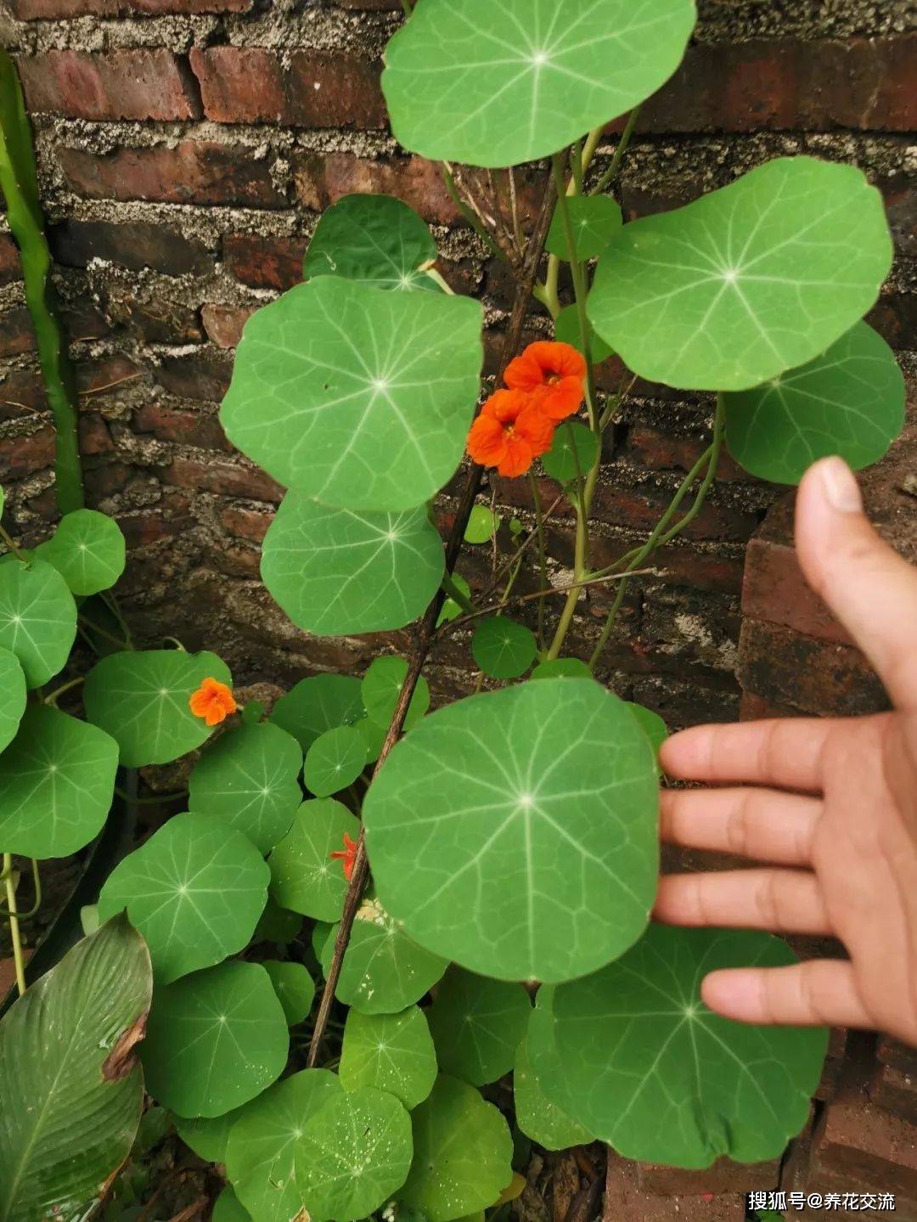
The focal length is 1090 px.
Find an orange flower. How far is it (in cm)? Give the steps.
Pixel: (509, 433)
Opposite edges: (484, 465), (535, 402)
Apparent size = sqrt((535 - 484)^2 + (465 - 402)^2) = 81 px
Physical size ≈ 3.6 cm
Depth = focal length * physical size / apparent size = 1090 * 3.6 / 81 = 48.4 cm
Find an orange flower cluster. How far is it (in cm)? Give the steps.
Pixel: (527, 407)
Opposite edges: (486, 465), (571, 347)
Apparent size = sqrt((571 - 486)^2 + (465 - 347)^2) = 145 px
Physical size ≈ 6.5 cm
Depth = focal length * physical size / apparent size = 1090 * 6.5 / 145 = 48.9 cm
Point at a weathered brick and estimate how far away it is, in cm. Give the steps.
Pixel: (175, 175)
Opposite edges: (63, 167), (272, 183)
Apparent size = sqrt((272 - 63)^2 + (183 - 167)^2) = 210 px
Physical size ≈ 13.3 cm
Depth = focal length * physical size / apparent size = 1090 * 13.3 / 210 = 69.0 cm
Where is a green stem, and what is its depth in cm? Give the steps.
Pixel: (618, 153)
Opposite edges: (597, 194), (641, 103)
Apparent size = sqrt((641 - 597)^2 + (194 - 103)^2) = 101 px
Physical size ≈ 4.7 cm
Depth = focal length * physical size / apparent size = 1090 * 4.7 / 101 = 50.7 cm
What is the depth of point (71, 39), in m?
0.668
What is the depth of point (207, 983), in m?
0.667
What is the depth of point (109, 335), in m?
0.798
